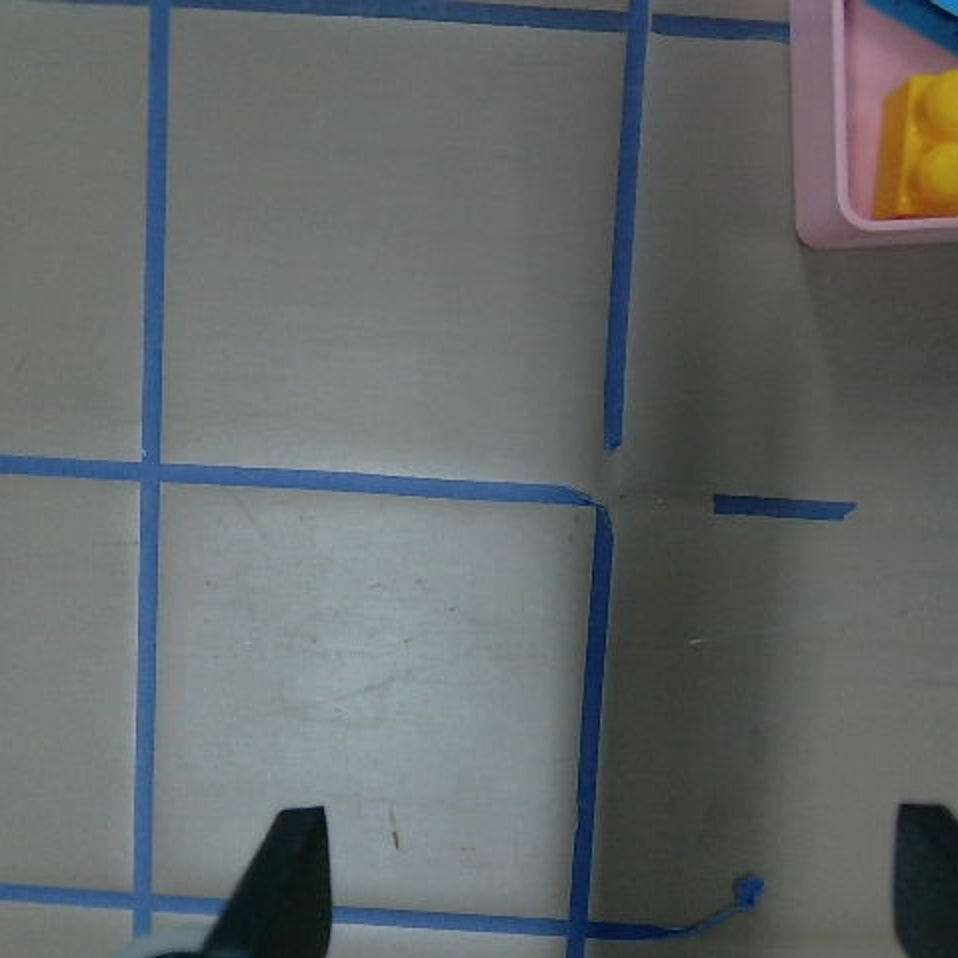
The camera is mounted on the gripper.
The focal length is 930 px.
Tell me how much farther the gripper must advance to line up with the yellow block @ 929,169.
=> I'd say 276 millimetres.
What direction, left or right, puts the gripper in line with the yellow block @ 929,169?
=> Right!
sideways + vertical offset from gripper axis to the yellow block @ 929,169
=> It's 157 millimetres right and 168 millimetres up.
